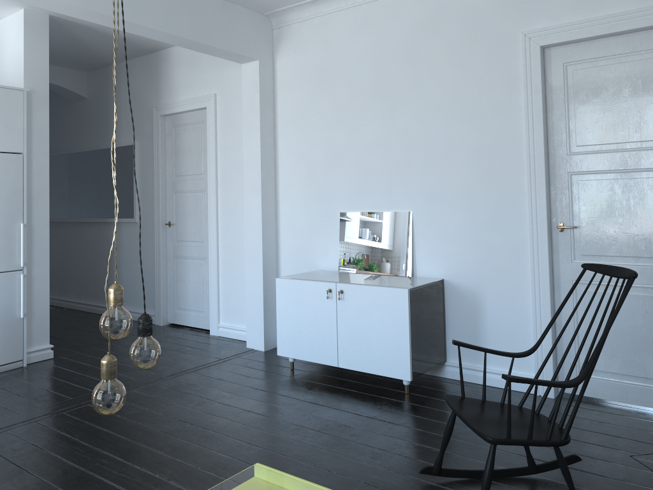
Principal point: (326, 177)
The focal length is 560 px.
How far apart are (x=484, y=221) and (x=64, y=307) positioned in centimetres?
596

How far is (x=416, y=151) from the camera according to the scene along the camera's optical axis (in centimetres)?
439

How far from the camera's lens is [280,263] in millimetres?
5227

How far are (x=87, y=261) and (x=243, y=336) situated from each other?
2.92m

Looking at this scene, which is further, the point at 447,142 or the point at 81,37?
the point at 81,37

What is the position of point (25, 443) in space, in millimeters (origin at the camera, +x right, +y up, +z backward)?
(-1717, -1509, -3199)

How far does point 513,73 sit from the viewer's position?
12.9ft

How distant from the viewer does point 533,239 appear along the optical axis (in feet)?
12.5

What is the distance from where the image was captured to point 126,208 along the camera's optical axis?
6696 mm

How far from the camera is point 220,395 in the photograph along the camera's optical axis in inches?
154

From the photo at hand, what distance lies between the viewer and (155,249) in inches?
249

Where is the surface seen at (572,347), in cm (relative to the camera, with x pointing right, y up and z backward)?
(163, -112, -371)

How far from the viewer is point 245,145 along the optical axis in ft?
17.2

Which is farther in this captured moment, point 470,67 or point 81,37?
point 81,37

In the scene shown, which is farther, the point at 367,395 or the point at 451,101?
the point at 451,101

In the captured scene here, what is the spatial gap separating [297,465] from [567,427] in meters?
1.33

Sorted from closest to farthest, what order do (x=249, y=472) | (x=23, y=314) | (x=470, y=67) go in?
(x=470, y=67) < (x=23, y=314) < (x=249, y=472)

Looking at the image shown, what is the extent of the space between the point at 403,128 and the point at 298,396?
2.15m

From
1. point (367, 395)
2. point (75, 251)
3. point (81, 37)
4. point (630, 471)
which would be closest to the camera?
point (630, 471)

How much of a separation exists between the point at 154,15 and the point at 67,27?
1.74 metres

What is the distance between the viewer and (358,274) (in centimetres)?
629

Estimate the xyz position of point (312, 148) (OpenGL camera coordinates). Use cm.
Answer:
(-13, 27, -502)

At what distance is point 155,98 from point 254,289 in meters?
2.66
